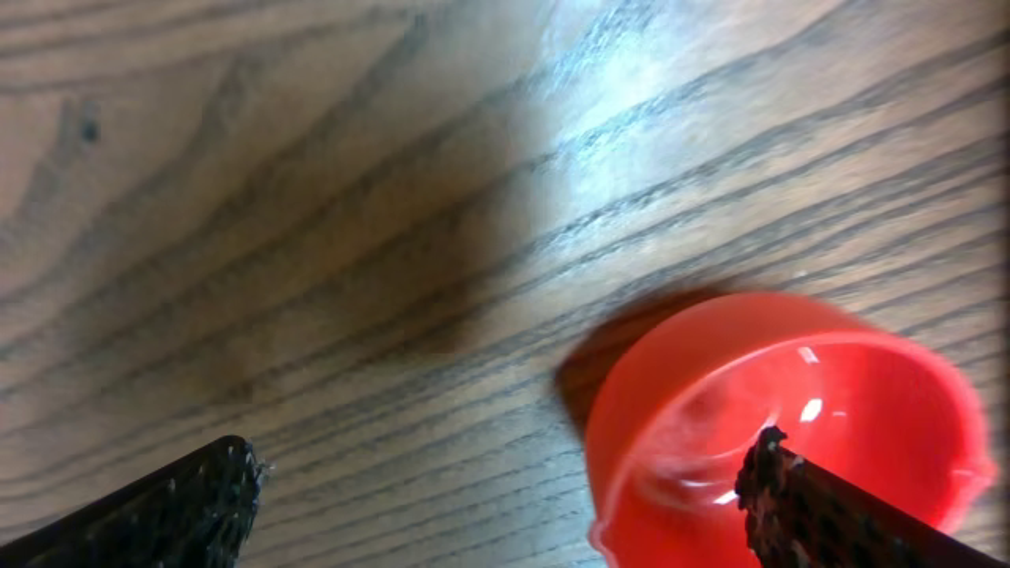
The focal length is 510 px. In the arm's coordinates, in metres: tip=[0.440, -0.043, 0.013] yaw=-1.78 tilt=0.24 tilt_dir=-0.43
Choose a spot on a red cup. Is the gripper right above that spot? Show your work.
Red cup: pixel (892, 409)
Going straight down, the gripper lands at: (497, 418)
Error right in the image ≈ 0.073 m
Error up in the image ≈ 0.011 m
Image right, in the arm's axes = (cos(yaw), sin(yaw)) = (cos(-1.78), sin(-1.78)) = (-0.208, -0.978)
Image up, in the arm's axes = (-sin(yaw), cos(yaw)) = (0.978, -0.208)
Move = error right · image right + error up · image up = 0.073 · (-0.208, -0.978) + 0.011 · (0.978, -0.208) = (-0.004, -0.074) m
Goal = tip + move = (0.440, -0.043) + (-0.004, -0.074) = (0.436, -0.117) m
Distance to move = √((-0.004)² + (-0.074)²) = 0.074 m
Lined up (within 0.02 m)? 0.074 ≥ 0.02, so no
